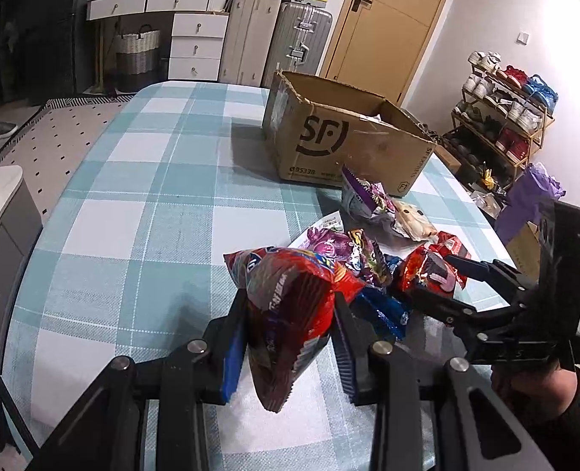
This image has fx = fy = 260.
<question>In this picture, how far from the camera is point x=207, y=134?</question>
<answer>About 41.6 centimeters</answer>
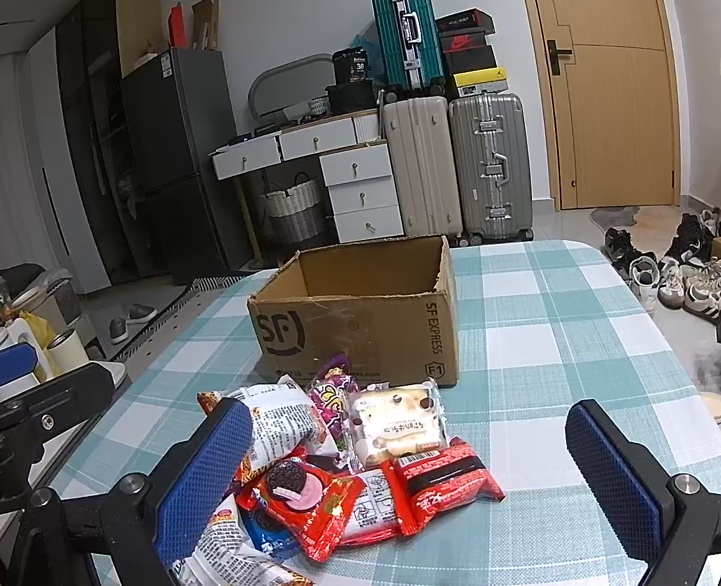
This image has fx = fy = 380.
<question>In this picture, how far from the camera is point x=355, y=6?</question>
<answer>About 192.9 centimeters</answer>
